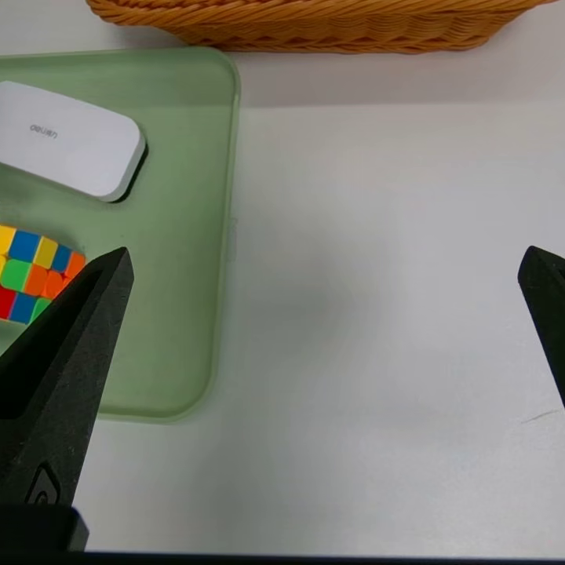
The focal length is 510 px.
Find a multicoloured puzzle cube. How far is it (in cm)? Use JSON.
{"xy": [9, 271], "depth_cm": 30.6}
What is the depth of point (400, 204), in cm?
33.8
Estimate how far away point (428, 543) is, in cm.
29.3
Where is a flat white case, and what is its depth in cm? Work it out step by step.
Location: (56, 140)
Edges: (42, 178), (72, 98)
Apparent span = √((72 - 42)² + (178 - 98)²) = 85 px
Physical span ≈ 6.1 cm
Distance = focal length × physical span / apparent span = 510 × 6.1 / 85 = 36.6 cm
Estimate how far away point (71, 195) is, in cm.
37.5
